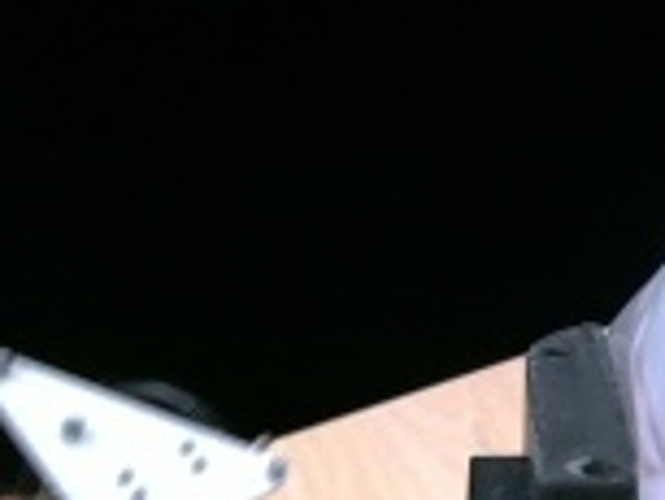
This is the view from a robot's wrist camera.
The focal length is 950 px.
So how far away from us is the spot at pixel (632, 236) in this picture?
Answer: About 119.0 cm.
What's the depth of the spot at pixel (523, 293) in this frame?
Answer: About 118.0 cm.
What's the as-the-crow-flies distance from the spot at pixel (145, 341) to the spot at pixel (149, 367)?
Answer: About 3.2 cm.
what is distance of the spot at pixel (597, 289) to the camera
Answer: About 119.8 cm.
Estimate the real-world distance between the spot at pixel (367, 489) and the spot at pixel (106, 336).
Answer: About 63.7 cm.
